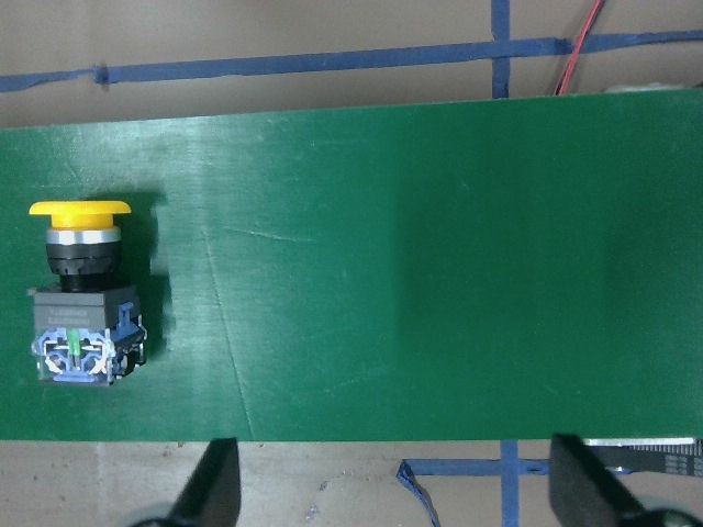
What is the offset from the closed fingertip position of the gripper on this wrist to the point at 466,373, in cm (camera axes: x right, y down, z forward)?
(3.9, -0.8, 7.0)

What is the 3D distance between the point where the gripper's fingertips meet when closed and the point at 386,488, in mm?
168

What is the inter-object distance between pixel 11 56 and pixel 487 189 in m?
0.300

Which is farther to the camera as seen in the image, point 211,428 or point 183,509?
point 211,428

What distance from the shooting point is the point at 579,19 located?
28.4 centimetres

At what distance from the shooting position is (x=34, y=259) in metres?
0.248

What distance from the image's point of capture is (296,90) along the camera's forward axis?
0.301m

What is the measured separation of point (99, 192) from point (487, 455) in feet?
0.837

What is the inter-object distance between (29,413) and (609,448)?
0.285 meters

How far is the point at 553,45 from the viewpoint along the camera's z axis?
28.6cm

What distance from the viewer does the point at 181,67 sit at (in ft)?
1.003

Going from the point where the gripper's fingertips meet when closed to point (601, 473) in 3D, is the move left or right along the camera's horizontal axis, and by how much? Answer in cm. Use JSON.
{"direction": "right", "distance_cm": 4.7}

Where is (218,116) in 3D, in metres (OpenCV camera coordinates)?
(-0.062, -0.067, 0.233)

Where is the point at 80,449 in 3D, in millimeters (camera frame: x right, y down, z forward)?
(-174, 119, 324)

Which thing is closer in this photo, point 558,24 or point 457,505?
point 558,24

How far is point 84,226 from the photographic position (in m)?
0.225

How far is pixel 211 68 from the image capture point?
0.304m

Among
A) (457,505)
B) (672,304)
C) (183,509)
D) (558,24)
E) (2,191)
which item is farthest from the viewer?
(457,505)

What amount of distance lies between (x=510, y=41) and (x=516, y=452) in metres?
0.238

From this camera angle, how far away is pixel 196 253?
239 millimetres

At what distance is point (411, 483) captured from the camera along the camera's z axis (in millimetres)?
305

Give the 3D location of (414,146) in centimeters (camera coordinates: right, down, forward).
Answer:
(2.7, -5.2, 22.7)

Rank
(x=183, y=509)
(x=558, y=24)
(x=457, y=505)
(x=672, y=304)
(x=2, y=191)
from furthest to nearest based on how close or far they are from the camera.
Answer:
(x=457, y=505) → (x=558, y=24) → (x=2, y=191) → (x=672, y=304) → (x=183, y=509)

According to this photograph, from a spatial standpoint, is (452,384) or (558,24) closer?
(452,384)

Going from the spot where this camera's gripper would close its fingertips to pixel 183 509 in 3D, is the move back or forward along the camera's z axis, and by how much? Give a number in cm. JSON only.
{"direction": "back", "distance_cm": 5.0}

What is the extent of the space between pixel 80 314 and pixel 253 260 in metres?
0.077

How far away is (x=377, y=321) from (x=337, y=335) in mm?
19
